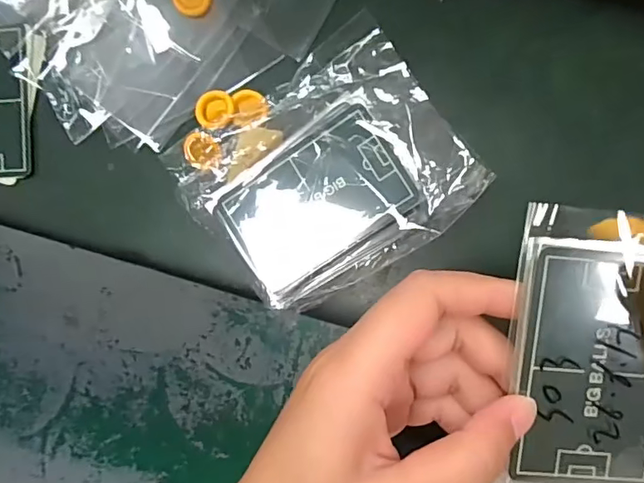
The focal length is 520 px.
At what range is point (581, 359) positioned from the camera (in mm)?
173

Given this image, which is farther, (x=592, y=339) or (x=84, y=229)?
(x=84, y=229)

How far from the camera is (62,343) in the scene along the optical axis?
1138 millimetres

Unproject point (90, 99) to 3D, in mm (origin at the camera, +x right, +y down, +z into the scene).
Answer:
(-125, -76, 296)

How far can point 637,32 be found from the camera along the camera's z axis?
0.241 meters

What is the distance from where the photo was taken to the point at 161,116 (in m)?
0.290

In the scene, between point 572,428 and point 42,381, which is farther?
point 42,381

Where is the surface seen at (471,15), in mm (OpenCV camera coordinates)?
(74, -111, 258)

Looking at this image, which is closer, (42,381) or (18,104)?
(18,104)

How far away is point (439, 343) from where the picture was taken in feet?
0.599

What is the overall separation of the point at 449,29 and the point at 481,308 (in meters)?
0.153

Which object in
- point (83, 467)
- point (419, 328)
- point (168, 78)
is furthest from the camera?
point (83, 467)

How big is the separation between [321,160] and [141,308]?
1104 mm

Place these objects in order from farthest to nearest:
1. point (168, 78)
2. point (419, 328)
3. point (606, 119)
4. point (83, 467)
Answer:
point (83, 467), point (168, 78), point (606, 119), point (419, 328)

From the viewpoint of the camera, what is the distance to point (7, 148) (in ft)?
1.015

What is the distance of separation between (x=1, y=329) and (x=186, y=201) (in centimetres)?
114.2

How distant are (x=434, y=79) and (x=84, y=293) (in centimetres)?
110.2

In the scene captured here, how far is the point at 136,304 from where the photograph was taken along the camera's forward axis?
123.5 cm

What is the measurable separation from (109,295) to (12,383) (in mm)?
297

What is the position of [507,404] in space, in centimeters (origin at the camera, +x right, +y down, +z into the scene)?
(6.3, 5.5, 16.8)

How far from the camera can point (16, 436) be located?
3.931 ft

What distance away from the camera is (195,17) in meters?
0.288

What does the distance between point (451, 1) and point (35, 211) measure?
10.08 inches
